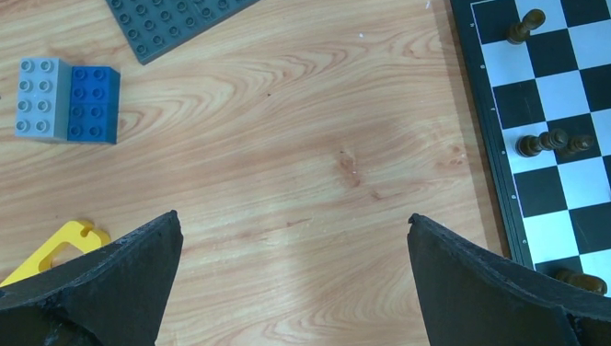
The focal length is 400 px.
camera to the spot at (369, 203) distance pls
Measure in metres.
0.335 m

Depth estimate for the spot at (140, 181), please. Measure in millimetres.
340 mm

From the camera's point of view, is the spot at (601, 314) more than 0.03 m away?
yes

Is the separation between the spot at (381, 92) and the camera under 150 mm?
no

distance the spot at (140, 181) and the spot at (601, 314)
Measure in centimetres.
33.6 cm

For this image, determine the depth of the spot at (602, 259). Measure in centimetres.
30.7 cm

